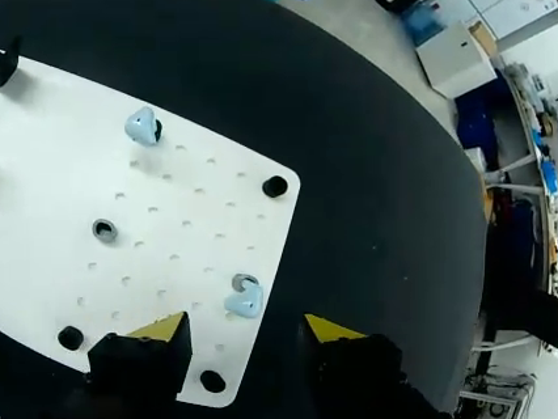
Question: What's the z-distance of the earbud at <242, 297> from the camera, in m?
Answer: 0.122 m.

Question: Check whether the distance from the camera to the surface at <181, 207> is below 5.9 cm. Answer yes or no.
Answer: No.

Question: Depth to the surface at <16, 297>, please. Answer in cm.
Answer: 8.9 cm.

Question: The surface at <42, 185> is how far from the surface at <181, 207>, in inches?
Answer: 3.2 in.

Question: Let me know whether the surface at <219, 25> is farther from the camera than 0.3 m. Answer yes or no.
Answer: No.

